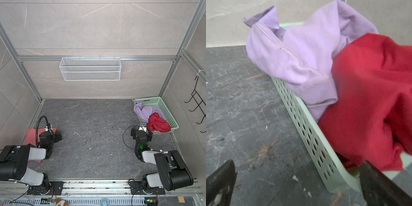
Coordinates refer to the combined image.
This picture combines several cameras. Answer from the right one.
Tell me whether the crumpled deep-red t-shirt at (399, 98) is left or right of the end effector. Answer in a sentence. In this image, the crumpled deep-red t-shirt at (399, 98) sits on the gripper's right.
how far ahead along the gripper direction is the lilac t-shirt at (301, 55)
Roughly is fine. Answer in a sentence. The along-axis distance from the fingertips to the lilac t-shirt at (301, 55) works out to 4 inches.
